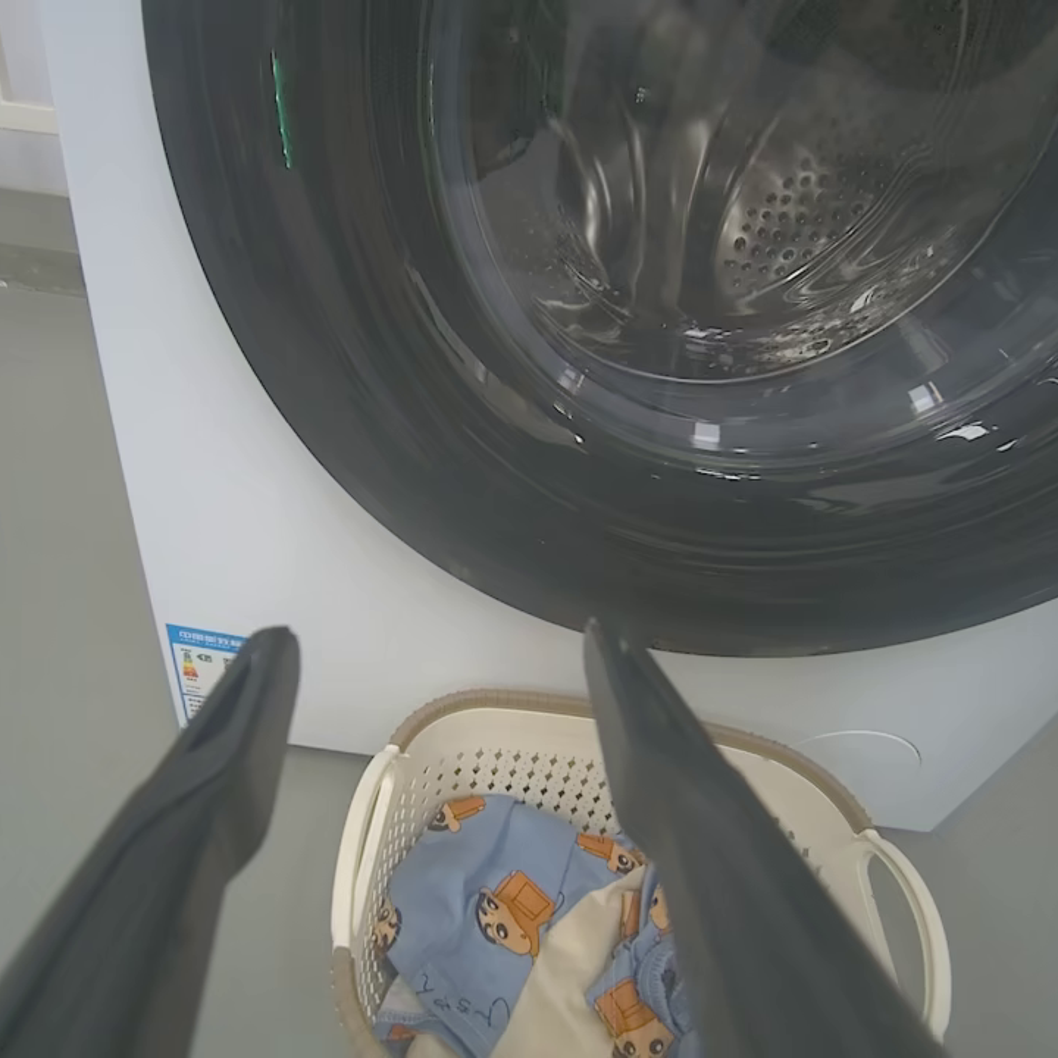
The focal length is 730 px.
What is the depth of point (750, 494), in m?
0.351
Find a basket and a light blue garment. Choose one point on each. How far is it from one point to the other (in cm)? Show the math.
Basket: at (492, 739), depth: about 46.9 cm
Light blue garment: at (492, 876), depth: about 44.7 cm
Difference in the image plane: about 7.8 cm
Depth difference = 46.9 - 44.7 = 2.2 cm
Distance = sqrt(difference in the image plane^2 + depth difference^2) = sqrt(7.8^2 + 2.2^2) = 8.1 cm
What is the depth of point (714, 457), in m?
0.359
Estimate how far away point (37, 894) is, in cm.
44.8
